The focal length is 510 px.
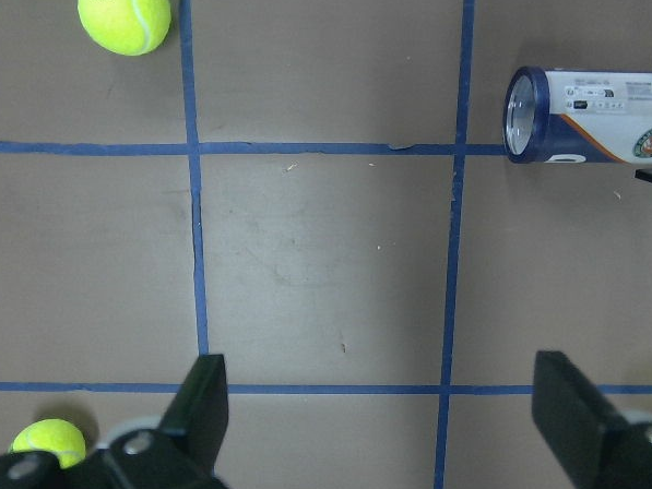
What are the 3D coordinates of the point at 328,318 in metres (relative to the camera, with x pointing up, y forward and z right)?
(-0.071, 0.495, 0.002)

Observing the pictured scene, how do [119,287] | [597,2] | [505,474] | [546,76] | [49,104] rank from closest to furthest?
[546,76], [597,2], [49,104], [119,287], [505,474]

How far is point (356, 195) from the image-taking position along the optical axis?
46.6 cm

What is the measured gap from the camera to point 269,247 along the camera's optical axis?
0.48 metres

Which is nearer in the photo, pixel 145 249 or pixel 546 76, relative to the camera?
pixel 546 76

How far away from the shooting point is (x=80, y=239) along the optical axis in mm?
482

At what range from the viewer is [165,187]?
46.9 cm

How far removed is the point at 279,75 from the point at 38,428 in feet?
1.30

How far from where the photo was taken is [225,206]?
0.47m

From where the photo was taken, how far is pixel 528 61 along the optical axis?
0.44 metres

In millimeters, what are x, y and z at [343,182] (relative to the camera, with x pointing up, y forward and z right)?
(56, 464, 16)

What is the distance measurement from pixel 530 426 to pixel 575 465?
450 millimetres

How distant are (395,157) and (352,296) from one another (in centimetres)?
13.7

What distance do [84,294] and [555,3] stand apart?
49.9cm

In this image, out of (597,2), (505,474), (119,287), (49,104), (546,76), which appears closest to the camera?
(546,76)

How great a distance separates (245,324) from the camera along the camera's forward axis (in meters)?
0.50

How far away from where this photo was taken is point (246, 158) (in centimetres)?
46.1

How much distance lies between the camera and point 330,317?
49.5 centimetres

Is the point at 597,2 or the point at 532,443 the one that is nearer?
the point at 597,2

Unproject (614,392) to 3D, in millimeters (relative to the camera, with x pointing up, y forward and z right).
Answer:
(-149, 506, 291)

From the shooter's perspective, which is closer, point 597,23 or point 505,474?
point 597,23

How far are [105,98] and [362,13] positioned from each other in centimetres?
23.5

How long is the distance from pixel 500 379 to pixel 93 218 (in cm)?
42.1
